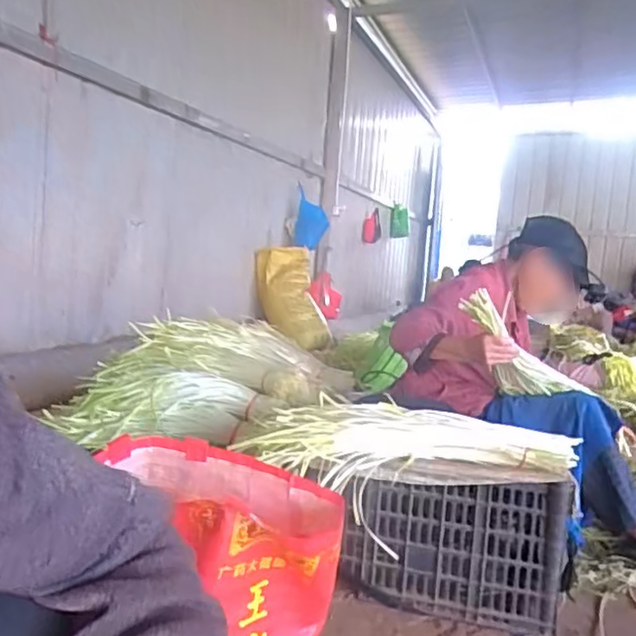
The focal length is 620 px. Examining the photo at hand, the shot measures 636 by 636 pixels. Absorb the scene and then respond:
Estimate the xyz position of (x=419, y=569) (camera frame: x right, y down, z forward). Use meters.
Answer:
(0.197, 0.488, 1.205)

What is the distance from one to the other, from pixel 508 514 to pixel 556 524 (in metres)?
0.09

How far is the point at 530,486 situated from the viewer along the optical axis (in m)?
1.14

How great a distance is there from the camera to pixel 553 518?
44.37 inches

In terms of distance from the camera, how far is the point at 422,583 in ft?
3.95

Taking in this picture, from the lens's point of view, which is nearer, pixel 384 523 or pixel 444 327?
pixel 384 523

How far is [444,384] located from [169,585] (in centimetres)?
138.3

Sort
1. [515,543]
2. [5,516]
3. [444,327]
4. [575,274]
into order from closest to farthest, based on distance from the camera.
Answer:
[5,516] < [515,543] < [444,327] < [575,274]

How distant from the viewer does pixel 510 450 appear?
1212mm

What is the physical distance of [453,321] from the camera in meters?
1.51

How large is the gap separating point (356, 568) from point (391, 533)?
10.1 centimetres

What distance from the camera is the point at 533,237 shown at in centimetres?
169.9

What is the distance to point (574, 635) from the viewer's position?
45.73 inches

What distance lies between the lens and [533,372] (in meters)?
1.45

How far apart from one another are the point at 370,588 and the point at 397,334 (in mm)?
582

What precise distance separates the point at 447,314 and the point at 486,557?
572 mm

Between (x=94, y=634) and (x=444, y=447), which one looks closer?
(x=94, y=634)

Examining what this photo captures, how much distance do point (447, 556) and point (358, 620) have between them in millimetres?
207

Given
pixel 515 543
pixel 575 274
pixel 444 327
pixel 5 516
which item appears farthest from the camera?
pixel 575 274

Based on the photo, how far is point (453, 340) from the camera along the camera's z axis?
1.49 metres

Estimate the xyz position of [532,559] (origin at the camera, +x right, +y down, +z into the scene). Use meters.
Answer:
(0.399, 0.449, 1.154)

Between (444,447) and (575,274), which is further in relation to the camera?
(575,274)

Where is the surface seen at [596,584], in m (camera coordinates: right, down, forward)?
(0.621, 0.594, 1.384)
